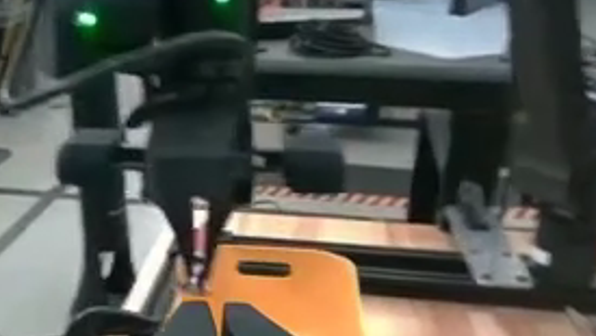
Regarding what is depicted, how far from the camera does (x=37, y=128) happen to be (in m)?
3.922

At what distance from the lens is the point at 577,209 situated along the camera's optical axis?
0.665 metres

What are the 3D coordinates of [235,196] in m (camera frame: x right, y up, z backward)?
(-0.040, -0.018, -0.440)

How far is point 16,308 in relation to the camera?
2.143 meters

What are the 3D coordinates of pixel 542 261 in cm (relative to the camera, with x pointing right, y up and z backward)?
(22.6, -9.0, -72.1)

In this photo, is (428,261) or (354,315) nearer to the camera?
(354,315)

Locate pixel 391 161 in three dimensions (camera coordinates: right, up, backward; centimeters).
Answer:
(41.6, 2.7, -347.0)

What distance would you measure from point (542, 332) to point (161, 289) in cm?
33.8

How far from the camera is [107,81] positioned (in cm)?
39.6

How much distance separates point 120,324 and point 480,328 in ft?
1.047

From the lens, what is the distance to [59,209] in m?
2.896

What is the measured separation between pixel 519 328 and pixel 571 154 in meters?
0.157

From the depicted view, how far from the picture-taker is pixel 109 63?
0.396 metres

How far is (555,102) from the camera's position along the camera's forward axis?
0.619 m

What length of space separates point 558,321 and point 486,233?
143mm

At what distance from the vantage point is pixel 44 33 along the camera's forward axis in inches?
15.30

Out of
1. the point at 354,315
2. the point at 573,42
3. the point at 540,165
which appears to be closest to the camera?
the point at 354,315

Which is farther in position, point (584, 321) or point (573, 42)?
point (584, 321)

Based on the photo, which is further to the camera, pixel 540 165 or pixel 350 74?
pixel 350 74

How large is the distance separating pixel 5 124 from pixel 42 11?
154.92 inches

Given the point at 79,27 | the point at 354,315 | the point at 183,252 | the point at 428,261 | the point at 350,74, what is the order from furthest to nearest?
the point at 350,74, the point at 428,261, the point at 354,315, the point at 183,252, the point at 79,27

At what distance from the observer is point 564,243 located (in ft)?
2.268

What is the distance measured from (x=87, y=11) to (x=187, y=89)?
7.5 centimetres
